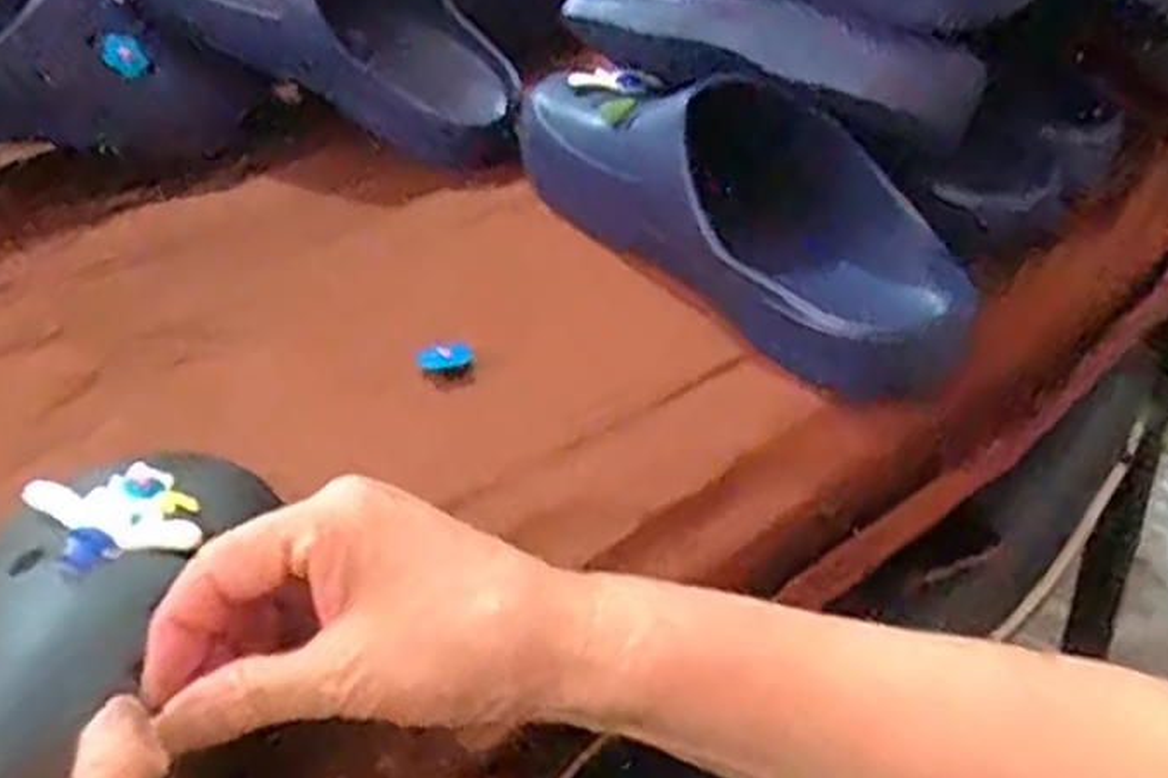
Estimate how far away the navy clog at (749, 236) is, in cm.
59.0
